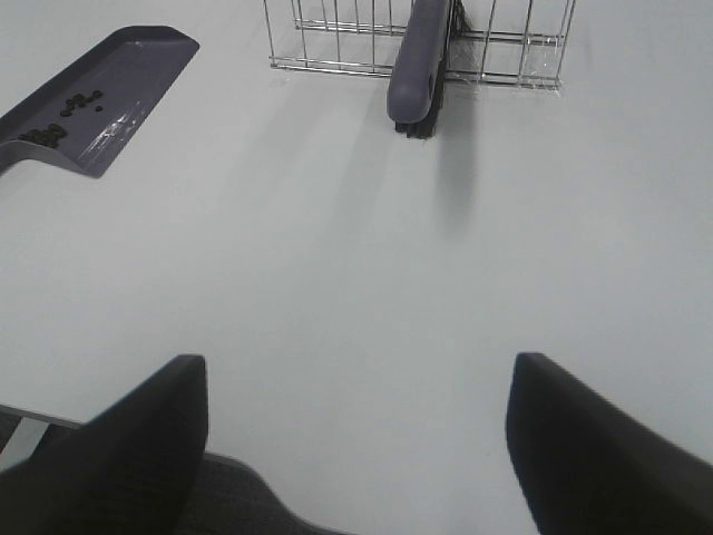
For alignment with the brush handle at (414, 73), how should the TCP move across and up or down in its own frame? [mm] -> The planar move that aligns the end effector with the brush handle at (414, 73) is 41 mm to the right and 50 mm up.
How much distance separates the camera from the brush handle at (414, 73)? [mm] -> Relative to the camera, the brush handle at (414, 73) sits at a depth of 346 mm.
